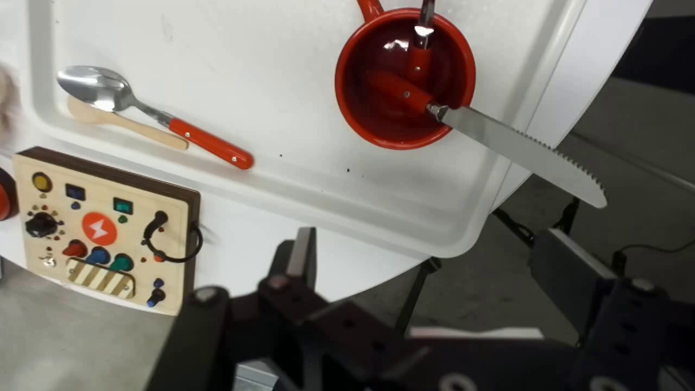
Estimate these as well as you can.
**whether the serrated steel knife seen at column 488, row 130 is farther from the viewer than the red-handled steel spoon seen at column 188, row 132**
No.

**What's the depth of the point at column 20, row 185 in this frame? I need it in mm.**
385 mm.

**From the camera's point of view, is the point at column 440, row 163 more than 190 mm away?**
Yes.

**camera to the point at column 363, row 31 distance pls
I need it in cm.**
25.8 cm.

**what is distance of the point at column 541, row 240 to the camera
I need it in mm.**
156 mm.

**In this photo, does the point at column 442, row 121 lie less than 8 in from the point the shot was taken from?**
No.

